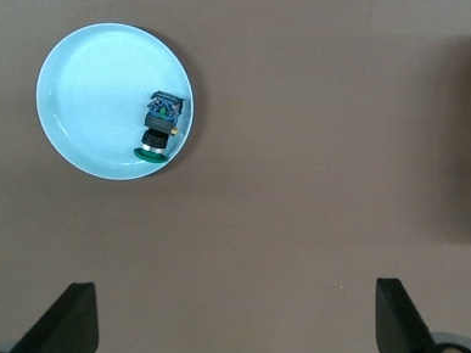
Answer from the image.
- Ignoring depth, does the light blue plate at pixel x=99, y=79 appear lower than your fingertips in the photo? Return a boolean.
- False.
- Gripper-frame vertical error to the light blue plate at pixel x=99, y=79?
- Up by 63 mm.
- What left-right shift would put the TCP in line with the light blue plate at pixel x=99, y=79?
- Left by 192 mm.
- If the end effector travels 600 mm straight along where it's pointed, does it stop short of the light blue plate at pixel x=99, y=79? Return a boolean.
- False
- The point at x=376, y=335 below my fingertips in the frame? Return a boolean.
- True.
